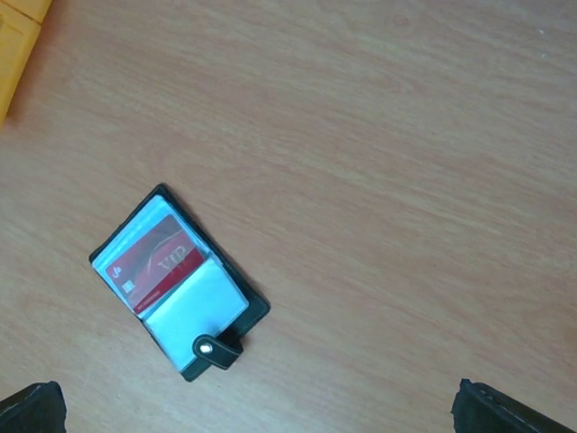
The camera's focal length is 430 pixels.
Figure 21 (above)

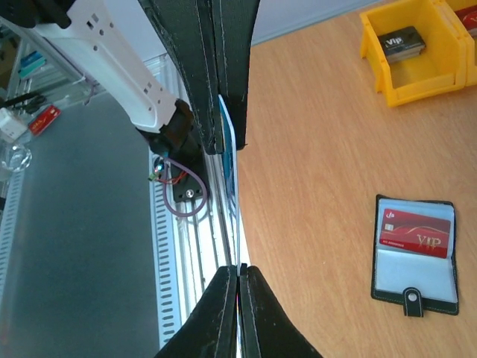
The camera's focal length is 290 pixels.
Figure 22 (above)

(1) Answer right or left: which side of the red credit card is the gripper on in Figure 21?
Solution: right
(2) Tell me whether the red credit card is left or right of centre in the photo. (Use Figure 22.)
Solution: right
